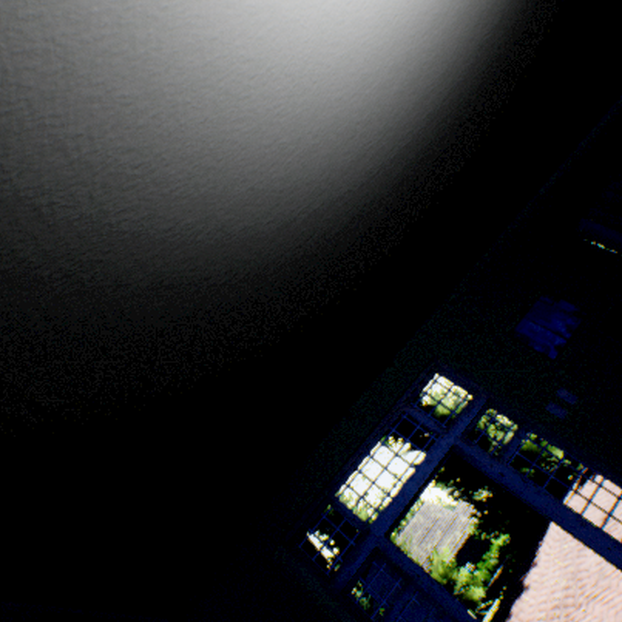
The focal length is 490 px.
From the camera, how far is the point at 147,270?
83.9 inches

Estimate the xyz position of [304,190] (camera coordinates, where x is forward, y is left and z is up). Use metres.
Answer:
(2.71, 0.04, 0.66)

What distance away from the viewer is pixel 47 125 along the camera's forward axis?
1.52 meters

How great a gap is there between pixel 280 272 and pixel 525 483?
332cm

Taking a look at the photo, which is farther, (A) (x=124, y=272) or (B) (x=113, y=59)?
(A) (x=124, y=272)

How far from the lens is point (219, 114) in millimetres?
2015

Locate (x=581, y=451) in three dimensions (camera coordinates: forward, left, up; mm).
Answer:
(4763, -2516, -1320)

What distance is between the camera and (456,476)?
20.1 meters

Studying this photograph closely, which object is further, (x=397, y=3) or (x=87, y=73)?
(x=397, y=3)

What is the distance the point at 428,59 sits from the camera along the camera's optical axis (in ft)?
9.81

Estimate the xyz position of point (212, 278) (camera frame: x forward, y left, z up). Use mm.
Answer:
(2490, 509, 164)

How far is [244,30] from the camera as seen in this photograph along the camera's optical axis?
6.25ft

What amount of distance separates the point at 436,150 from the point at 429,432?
65.6 ft

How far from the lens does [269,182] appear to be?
2456 millimetres

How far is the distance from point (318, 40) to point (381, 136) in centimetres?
90

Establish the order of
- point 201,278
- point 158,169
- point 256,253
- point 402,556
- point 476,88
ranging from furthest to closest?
point 402,556
point 476,88
point 256,253
point 201,278
point 158,169

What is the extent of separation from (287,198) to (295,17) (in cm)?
84

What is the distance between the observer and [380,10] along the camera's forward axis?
96.3 inches

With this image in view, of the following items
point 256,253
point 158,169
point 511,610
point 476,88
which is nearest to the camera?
point 158,169

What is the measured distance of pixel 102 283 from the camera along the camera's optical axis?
1981 mm

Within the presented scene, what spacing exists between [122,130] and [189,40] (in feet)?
1.31

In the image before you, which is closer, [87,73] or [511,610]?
[87,73]

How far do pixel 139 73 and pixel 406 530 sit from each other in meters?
46.2
